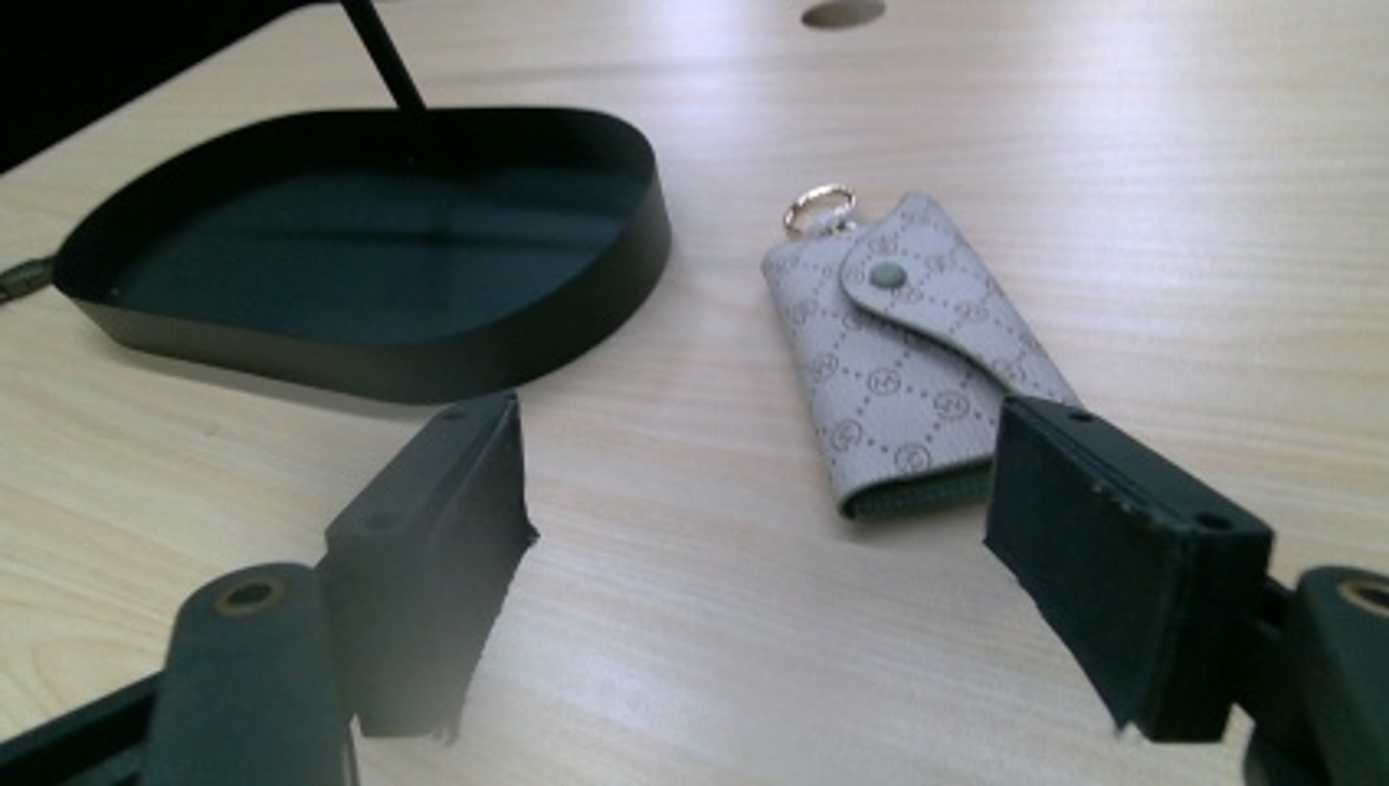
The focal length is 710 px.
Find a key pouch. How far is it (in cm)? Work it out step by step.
Location: (912, 342)
Edge pixels: (806, 393), (1019, 319)
Apparent size = sqrt((1019 - 806)**2 + (393 - 319)**2) = 225 px
True size ~ 6.0 cm
Distance from the camera = focal length * true size / apparent size = 710 * 6.0 / 225 = 18.9 cm
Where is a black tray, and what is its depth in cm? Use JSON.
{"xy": [391, 253], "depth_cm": 31.6}
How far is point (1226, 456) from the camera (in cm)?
17.9
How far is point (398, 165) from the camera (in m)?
0.376
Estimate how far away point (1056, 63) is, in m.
0.327
